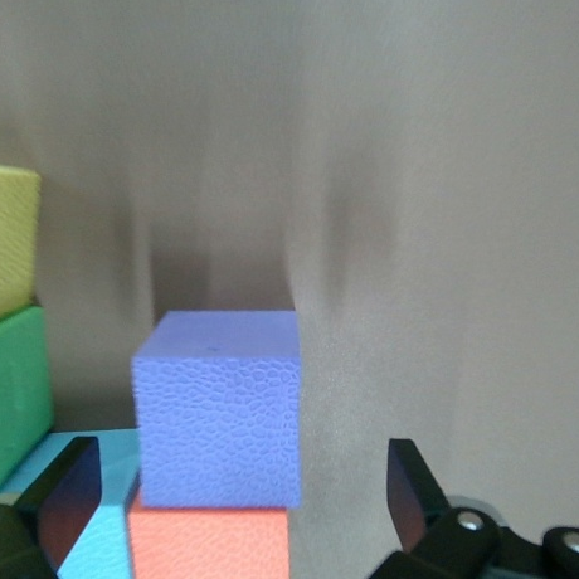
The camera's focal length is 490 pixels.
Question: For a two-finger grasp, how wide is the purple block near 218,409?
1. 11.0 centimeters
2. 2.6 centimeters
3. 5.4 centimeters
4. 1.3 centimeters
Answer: 3

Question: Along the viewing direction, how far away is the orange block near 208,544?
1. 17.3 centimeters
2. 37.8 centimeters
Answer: 1

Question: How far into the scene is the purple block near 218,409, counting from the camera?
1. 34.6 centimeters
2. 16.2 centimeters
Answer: 2

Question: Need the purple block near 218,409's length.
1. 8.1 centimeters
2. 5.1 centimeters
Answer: 1

